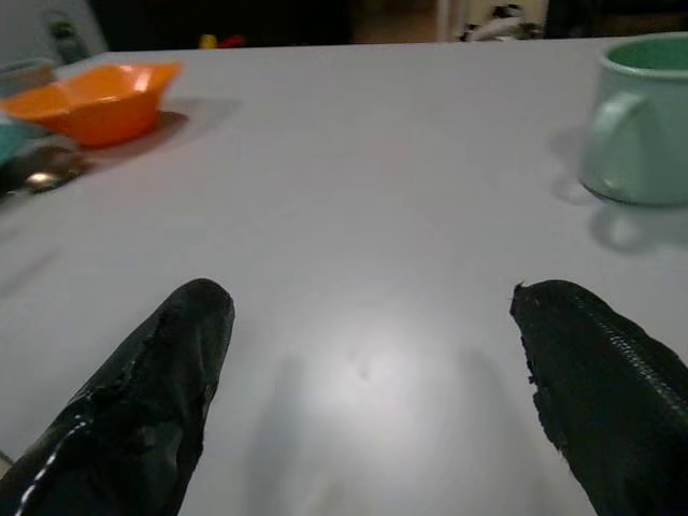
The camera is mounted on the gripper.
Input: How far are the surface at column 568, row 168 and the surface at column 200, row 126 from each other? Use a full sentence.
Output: The surface at column 200, row 126 lies at a distance from the surface at column 568, row 168 of about 0.344m.
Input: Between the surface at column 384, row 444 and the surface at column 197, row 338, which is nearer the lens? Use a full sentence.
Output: The surface at column 197, row 338 and the surface at column 384, row 444 differ in depth, and the closer of them is the surface at column 197, row 338.
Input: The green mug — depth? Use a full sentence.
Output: The distance between the lens and the green mug is 0.220m.
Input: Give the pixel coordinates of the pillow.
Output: I can't find the pillow in this picture.
